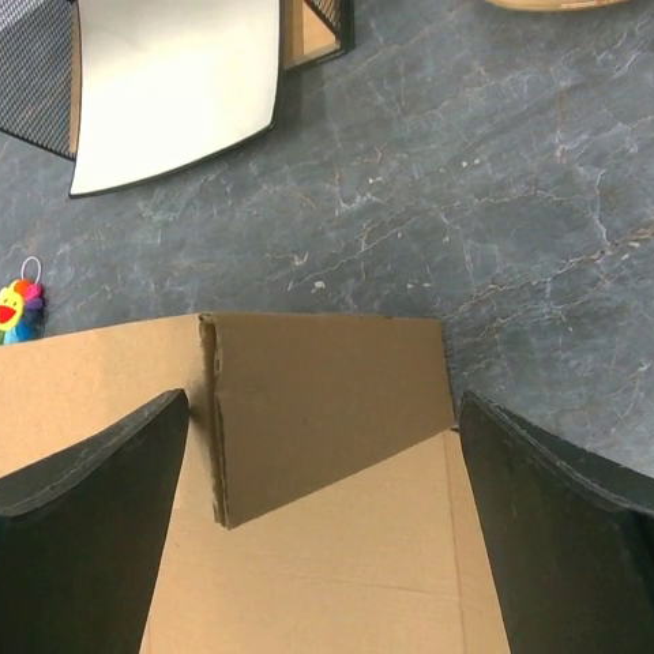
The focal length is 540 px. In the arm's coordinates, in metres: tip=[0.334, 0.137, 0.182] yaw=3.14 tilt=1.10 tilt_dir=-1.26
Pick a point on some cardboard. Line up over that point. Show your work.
Cardboard: pixel (324, 455)
Going straight down, the gripper lands at: (484, 403)
Offset right in the picture ~ -0.018 m
Offset up in the picture ~ -0.018 m
Picture right, in the arm's axes = (cos(yaw), sin(yaw)) = (cos(3.14), sin(3.14)) = (-1.000, 0.002)
Picture up, in the arm's axes = (-sin(yaw), cos(yaw)) = (-0.002, -1.000)
Move = offset right * picture right + offset up * picture up = -0.018 * (-1.000, 0.002) + (-0.018) * (-0.002, -1.000) = (0.018, 0.018) m
Goal = tip + move = (0.334, 0.137) + (0.018, 0.018) = (0.352, 0.155) m
Length of the move = sqrt(0.018**2 + 0.018**2) = 0.025 m
Lined up already (within 0.02 m)? 0.025 >= 0.02, so no
